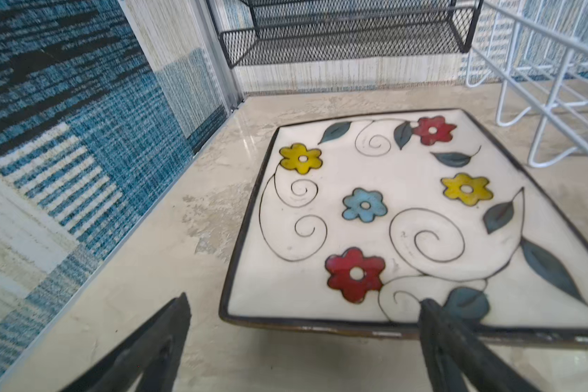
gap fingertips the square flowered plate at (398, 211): 11.7 cm.
